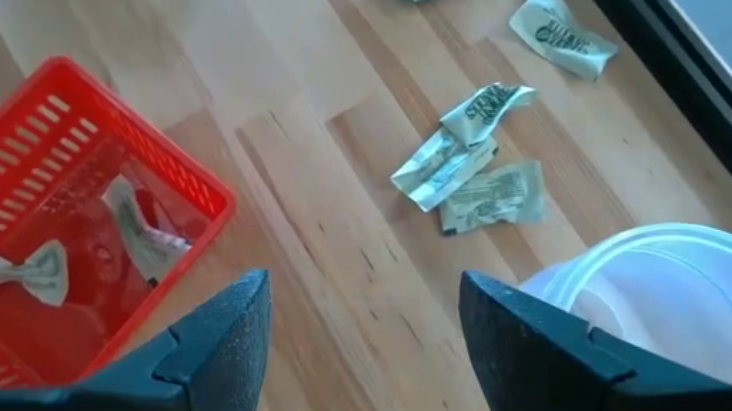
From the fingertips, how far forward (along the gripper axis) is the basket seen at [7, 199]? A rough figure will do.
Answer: Roughly 13 cm ahead of the tips.
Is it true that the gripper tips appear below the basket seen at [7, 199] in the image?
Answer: Yes.
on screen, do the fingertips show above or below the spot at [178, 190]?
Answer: The fingertips appear below the spot at [178, 190] in the photo.
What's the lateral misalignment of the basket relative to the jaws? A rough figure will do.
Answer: Probably 18 cm to the left.
